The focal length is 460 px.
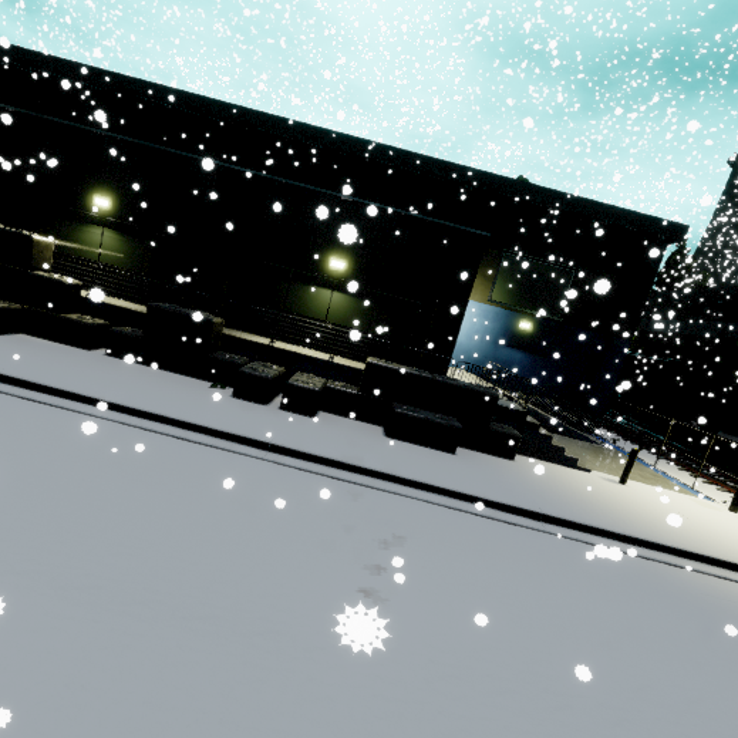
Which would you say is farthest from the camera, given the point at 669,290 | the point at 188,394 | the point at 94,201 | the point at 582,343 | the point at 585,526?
the point at 669,290

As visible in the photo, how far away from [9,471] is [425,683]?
20.5 feet

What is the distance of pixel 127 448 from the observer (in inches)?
315

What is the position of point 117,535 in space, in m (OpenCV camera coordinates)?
(-3.16, 2.09, 5.47)

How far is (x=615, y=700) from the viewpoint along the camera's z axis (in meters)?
4.94

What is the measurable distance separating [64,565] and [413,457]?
7823 mm

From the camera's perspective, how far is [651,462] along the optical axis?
803 inches

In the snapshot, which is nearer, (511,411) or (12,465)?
(12,465)

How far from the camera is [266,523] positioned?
6697 millimetres

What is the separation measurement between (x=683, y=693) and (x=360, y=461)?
20.4 ft

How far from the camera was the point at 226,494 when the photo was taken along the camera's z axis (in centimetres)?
731

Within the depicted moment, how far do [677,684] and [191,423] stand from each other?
900 centimetres

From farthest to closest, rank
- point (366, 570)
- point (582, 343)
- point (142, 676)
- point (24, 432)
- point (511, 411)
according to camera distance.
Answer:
point (582, 343) > point (511, 411) > point (24, 432) > point (366, 570) > point (142, 676)

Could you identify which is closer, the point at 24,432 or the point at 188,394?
the point at 24,432

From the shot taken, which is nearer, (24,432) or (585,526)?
(24,432)

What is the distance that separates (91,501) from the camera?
6063mm

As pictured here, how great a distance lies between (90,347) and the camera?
13216 millimetres

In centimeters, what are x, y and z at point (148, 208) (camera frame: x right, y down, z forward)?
(-733, -528, 1527)

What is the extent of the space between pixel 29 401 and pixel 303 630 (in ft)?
25.6

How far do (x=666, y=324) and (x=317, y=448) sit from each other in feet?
129

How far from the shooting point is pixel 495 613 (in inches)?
236

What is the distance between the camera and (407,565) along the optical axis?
21.6 feet

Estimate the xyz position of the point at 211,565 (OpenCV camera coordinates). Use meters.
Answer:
(-1.95, 2.42, 5.38)
